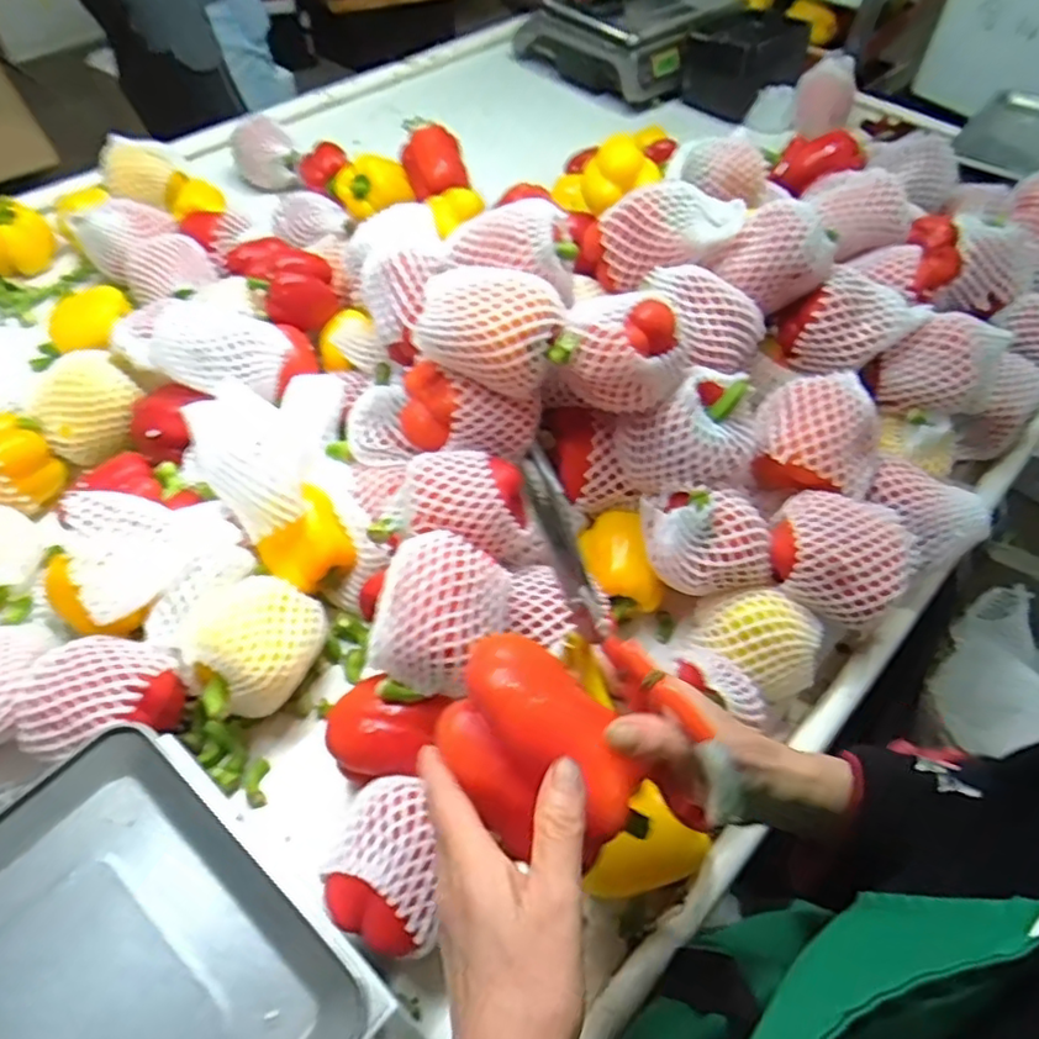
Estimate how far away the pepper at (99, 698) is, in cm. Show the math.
Endpoints: (12, 718), (178, 674)
Real size ≈ 12.6 cm
Size in the image = sqrt((178 - 12)^2 + (718 - 674)^2) = 172 px
Focal length ≈ 720 px
Depth = focal length * real size / size in the image = 720 * 12.6 / 172 = 52.7 cm
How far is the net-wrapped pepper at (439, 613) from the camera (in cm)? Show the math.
Endpoints: (473, 546), (399, 684)
Real size ≈ 11.3 cm
Size in the image = sqrt((473 - 399)^2 + (684 - 546)^2) = 157 px
Depth = focal length * real size / size in the image = 720 * 11.3 / 157 = 51.8 cm
